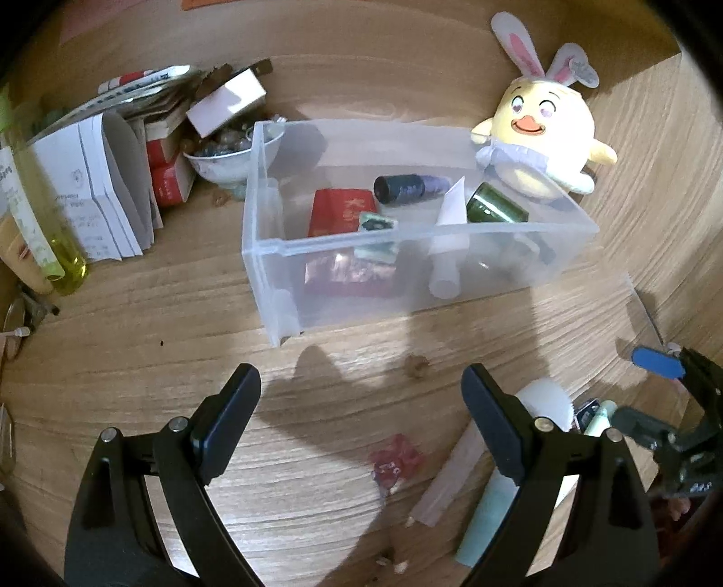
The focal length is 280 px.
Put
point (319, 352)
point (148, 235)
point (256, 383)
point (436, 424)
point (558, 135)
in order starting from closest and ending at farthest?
point (256, 383)
point (436, 424)
point (319, 352)
point (148, 235)
point (558, 135)

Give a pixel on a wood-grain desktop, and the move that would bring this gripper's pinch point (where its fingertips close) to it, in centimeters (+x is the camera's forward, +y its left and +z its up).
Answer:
[135, 352], offset (0.7, 15.0, -0.6)

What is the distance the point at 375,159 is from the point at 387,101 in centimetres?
13.0

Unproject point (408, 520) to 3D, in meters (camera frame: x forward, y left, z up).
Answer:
(0.102, -0.024, -0.114)

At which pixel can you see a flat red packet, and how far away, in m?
(341, 211), 0.225 m

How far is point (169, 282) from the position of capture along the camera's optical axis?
176 millimetres

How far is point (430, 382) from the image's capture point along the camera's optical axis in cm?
15.4

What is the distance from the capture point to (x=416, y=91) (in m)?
0.29

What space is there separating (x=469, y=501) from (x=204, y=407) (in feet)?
0.45

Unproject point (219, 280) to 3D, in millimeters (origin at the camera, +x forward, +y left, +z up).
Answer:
(183, 102, 8)

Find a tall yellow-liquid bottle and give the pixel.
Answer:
[43,226]

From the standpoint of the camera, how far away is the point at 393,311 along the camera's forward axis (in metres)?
0.18

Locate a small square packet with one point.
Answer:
[377,222]

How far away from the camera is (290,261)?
107mm

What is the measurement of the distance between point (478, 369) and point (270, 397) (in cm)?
10.7

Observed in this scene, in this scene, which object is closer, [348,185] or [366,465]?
[366,465]

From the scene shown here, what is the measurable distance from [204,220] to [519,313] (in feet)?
0.94

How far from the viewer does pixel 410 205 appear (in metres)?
0.26

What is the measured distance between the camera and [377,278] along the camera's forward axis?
0.14 metres

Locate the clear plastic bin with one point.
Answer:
(271, 246)

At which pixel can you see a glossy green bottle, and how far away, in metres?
(495, 210), 0.216 metres

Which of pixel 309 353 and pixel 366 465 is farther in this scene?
pixel 309 353

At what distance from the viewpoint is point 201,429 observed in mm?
65
